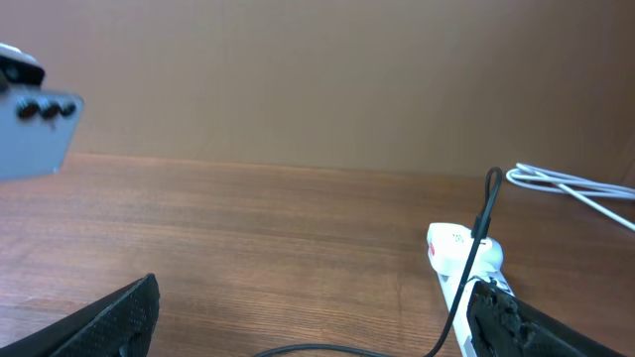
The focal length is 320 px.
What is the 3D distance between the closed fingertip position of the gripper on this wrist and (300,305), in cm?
25.2

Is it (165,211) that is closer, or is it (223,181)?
(165,211)

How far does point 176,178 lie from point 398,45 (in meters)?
0.453

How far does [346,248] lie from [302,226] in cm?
7.5

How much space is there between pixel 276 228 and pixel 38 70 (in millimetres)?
302

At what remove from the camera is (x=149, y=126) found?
0.641 m

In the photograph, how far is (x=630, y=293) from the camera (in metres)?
0.358

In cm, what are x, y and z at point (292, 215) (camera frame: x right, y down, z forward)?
(-3.3, 5.7, 48.2)

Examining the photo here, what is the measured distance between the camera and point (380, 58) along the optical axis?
545mm

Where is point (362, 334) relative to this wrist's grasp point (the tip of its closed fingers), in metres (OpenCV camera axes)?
(0.045, 0.112, 0.205)

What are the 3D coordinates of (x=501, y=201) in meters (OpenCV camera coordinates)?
(0.316, 0.040, 0.539)

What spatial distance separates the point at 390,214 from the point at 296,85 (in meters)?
0.281

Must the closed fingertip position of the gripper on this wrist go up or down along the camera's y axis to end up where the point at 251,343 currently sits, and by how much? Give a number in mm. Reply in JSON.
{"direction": "down", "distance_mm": 114}

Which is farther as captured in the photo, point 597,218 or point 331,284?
point 597,218

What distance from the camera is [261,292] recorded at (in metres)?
0.343

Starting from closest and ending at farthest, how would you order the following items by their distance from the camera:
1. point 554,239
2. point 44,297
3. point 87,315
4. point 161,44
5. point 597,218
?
point 87,315 → point 44,297 → point 554,239 → point 597,218 → point 161,44

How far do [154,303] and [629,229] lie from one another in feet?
2.097

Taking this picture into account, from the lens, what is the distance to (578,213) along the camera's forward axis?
509 millimetres

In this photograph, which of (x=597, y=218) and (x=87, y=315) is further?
(x=597, y=218)

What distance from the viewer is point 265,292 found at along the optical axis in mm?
343

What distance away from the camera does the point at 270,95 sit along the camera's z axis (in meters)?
0.591

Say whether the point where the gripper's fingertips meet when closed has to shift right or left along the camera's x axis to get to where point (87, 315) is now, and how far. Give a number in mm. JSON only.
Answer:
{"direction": "left", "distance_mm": 48}

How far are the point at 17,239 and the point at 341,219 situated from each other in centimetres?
42.8

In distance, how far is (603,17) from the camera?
48.9cm

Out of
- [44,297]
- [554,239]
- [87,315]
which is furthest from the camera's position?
[554,239]

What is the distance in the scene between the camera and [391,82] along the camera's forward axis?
561mm

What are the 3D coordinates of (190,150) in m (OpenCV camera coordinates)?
(-0.253, -0.056, 0.655)
